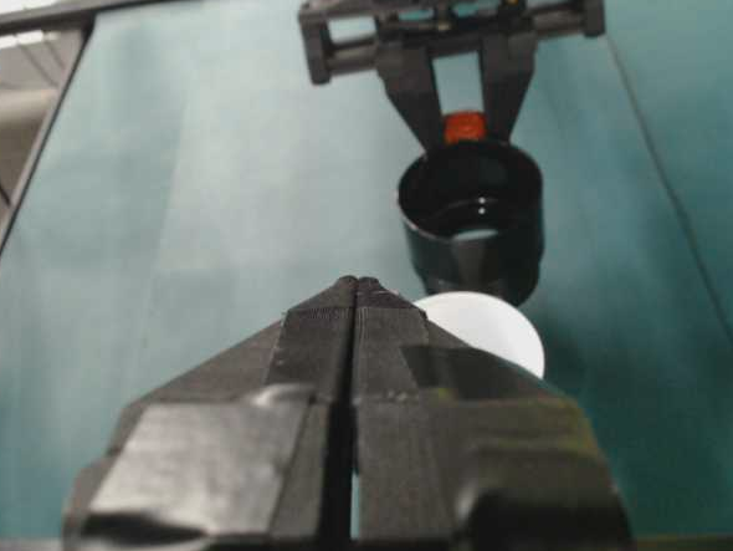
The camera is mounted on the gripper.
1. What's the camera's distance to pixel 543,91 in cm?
58
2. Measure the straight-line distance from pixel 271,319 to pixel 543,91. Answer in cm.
27
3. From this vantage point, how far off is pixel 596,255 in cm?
46
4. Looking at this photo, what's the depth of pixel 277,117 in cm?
62
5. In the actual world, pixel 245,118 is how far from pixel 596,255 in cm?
30
